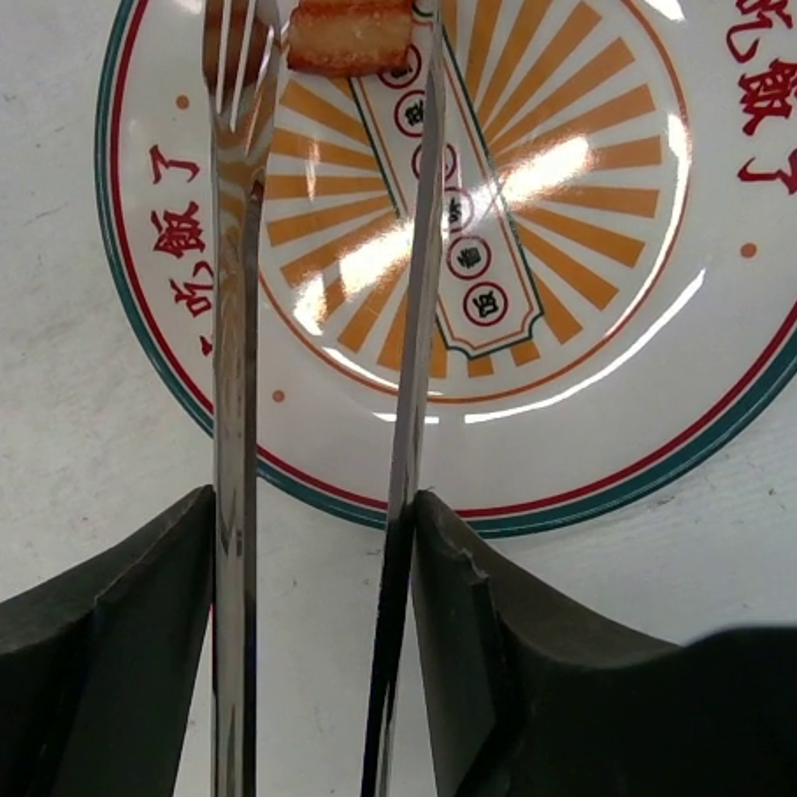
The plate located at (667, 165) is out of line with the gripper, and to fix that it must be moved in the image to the left.
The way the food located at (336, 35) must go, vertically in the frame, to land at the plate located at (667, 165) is down.
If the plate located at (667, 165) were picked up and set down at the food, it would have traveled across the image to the left.
